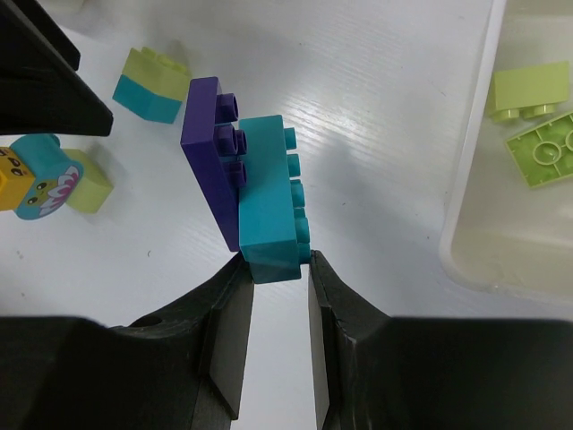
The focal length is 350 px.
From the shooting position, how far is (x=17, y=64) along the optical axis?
0.454ft

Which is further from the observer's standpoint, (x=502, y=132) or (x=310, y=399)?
(x=310, y=399)

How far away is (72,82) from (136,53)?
93 millimetres

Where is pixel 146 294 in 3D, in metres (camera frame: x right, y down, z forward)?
(-0.127, 0.070, 0.300)

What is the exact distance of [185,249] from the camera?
28.2 cm

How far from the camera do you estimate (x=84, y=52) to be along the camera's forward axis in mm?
282

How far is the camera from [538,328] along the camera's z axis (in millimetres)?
33

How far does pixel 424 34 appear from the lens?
21.2 centimetres

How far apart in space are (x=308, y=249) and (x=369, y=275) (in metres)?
0.129

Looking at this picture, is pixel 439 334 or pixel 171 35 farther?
pixel 171 35

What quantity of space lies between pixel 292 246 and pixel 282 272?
0.057 ft

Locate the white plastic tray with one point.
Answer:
(467, 179)

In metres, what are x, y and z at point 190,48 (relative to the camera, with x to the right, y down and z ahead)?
(-0.076, -0.120, 0.256)

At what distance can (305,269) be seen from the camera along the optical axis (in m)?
0.256

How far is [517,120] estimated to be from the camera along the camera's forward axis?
20.2cm

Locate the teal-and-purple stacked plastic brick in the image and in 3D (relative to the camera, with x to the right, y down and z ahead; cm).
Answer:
(260, 193), at (-1.2, -0.7, 12.8)

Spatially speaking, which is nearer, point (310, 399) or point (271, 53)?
point (271, 53)

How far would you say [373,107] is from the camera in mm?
227

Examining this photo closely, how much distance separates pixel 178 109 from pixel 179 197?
67 mm
